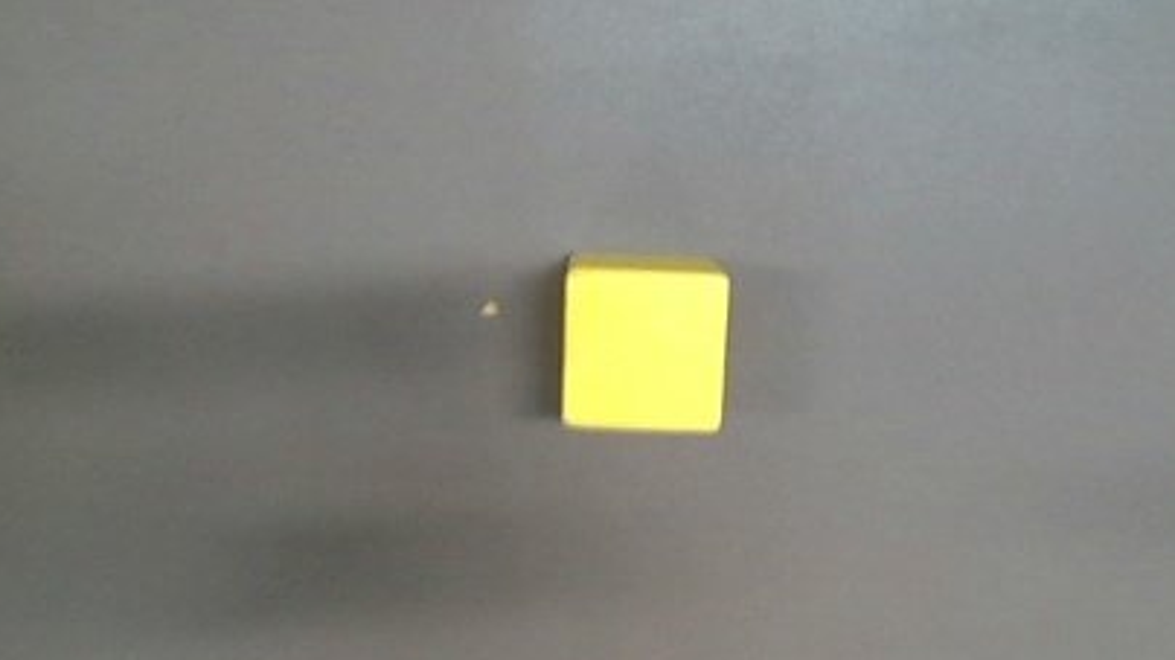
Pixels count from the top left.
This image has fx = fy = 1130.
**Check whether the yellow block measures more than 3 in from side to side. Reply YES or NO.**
NO

